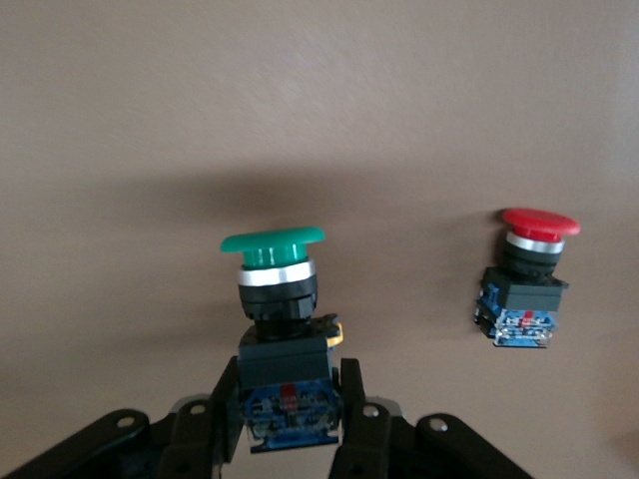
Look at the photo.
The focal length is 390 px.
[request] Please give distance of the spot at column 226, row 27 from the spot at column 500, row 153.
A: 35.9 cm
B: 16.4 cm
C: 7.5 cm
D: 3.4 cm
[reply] B: 16.4 cm
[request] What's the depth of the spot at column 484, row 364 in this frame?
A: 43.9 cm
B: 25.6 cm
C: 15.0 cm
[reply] B: 25.6 cm
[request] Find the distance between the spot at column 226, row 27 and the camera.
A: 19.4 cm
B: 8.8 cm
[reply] A: 19.4 cm
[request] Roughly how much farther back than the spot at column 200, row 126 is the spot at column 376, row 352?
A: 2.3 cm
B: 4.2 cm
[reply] B: 4.2 cm
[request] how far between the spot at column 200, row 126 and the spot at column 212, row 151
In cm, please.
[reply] 1.4 cm
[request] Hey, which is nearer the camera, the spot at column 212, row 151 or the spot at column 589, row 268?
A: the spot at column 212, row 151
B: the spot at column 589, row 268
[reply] A: the spot at column 212, row 151
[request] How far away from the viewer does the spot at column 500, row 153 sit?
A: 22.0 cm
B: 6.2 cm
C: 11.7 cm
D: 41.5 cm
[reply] A: 22.0 cm
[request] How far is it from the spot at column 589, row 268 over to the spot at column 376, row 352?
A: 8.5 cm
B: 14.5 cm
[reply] B: 14.5 cm
